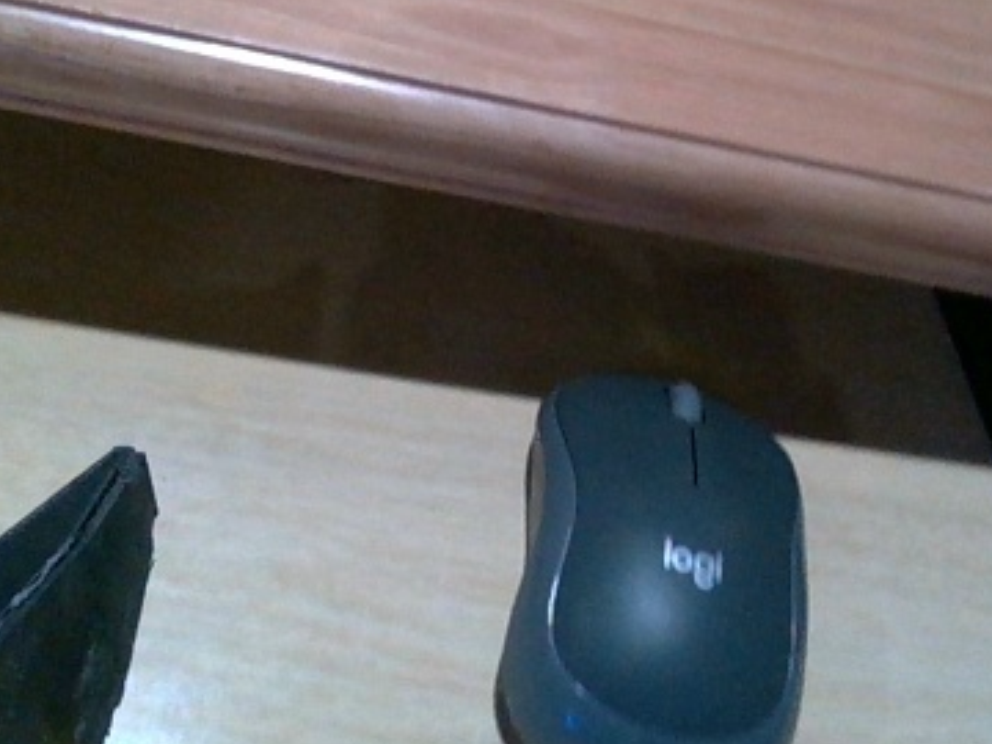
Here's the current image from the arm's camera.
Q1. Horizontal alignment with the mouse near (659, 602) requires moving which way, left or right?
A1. Right

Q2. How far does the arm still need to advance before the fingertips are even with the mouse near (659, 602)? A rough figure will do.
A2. ~6cm

